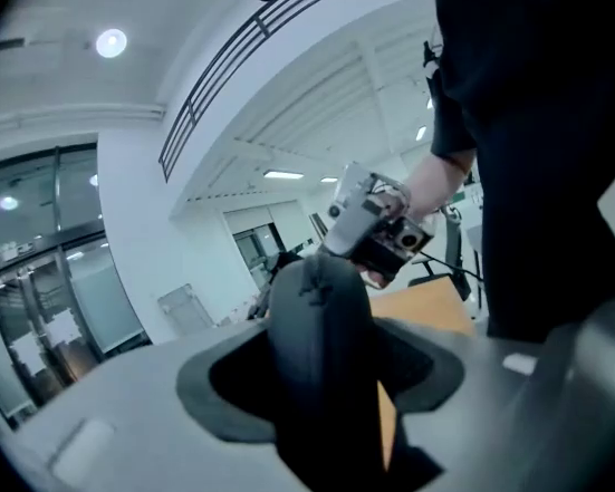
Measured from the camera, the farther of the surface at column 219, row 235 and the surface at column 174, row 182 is the surface at column 219, row 235.
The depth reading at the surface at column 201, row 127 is 4.9ft.
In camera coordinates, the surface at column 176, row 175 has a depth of 6.6ft.
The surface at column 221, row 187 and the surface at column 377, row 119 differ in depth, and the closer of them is the surface at column 377, row 119.
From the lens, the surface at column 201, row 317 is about 8.1ft away.
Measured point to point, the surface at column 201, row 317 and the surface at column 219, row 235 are 5.3ft apart.
